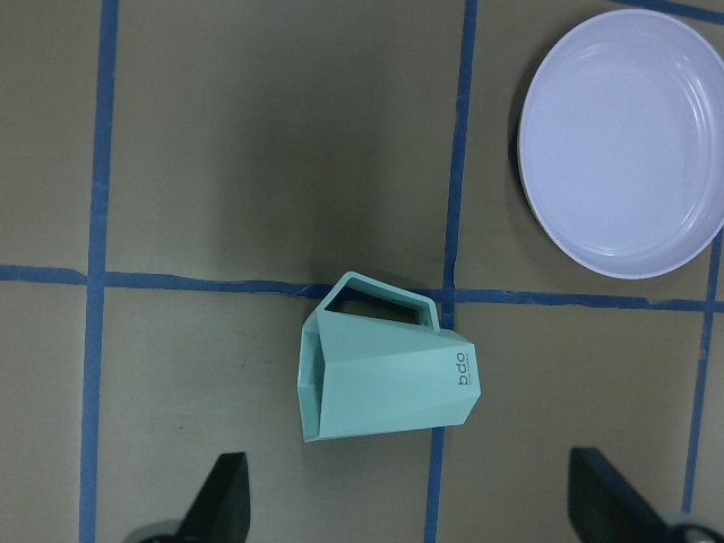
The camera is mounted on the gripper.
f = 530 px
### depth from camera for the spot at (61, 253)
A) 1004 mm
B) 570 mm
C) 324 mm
C) 324 mm

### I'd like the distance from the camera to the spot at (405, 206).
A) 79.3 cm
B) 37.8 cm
B) 37.8 cm

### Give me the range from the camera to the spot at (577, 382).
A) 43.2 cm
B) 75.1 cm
A) 43.2 cm

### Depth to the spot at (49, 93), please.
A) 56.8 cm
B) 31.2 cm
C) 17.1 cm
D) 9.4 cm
B) 31.2 cm

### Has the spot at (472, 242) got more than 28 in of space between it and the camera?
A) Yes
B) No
B) No

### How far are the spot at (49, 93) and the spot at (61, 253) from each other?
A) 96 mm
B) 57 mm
A) 96 mm

